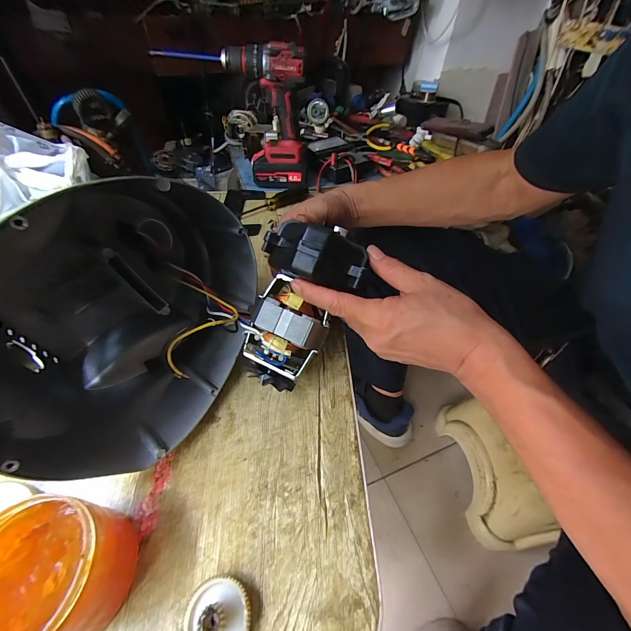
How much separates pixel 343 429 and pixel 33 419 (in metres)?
0.271

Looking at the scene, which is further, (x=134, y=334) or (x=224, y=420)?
(x=134, y=334)

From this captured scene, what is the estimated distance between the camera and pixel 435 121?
2.752 ft

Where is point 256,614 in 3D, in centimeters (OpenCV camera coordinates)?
(-4.4, 21.5, 22.3)

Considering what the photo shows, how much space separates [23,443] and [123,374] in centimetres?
11.5

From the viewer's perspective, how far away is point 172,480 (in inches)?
10.76

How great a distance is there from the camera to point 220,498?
0.873 ft

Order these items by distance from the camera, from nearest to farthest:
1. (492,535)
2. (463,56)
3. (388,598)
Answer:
(388,598)
(492,535)
(463,56)

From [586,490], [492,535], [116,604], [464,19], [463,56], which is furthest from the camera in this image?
[463,56]

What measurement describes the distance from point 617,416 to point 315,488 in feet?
1.180

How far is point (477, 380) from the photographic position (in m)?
0.237

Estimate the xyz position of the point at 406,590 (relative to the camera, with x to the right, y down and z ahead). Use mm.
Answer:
(166, 504, 579)

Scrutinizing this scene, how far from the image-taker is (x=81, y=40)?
86.9cm

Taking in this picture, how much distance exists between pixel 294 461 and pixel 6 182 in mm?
529

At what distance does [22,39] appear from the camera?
85.1 centimetres

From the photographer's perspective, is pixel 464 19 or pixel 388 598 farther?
pixel 464 19

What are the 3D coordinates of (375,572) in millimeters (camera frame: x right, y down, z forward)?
(45, 197, 241)

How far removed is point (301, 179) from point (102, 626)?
705mm

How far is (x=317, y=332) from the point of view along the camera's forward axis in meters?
0.289

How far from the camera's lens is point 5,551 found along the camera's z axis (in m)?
0.201

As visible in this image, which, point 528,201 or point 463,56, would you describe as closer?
point 528,201

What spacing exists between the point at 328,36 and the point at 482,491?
126.9cm

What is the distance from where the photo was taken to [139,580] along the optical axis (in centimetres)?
23.0
